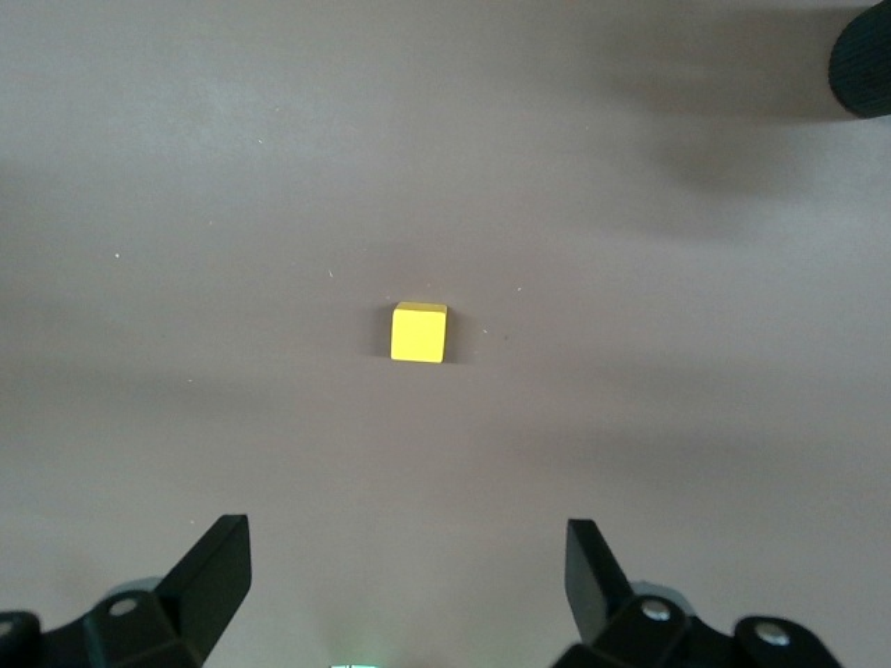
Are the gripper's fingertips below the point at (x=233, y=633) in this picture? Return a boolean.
false
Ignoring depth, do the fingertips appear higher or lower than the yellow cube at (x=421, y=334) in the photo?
lower
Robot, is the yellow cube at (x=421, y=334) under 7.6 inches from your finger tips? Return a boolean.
false
